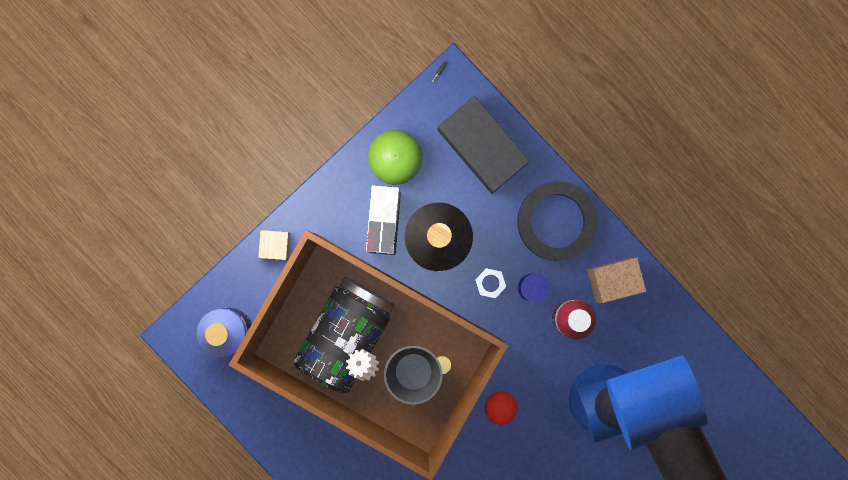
- the box @ column 383, row 220 camera range (m): 2.11
- the cup @ column 413, row 375 to the box @ column 383, row 220 dist (m): 0.27
- viewer distance to the bottle @ column 222, row 331 (m): 2.12
- the cup @ column 413, row 375 distance to camera (m): 2.27
- depth reading for the cube @ column 274, row 245 (m): 2.24
- pixel column 219, row 431 depth value (m): 2.88
- estimated depth of pixel column 501, row 149 (m): 2.21
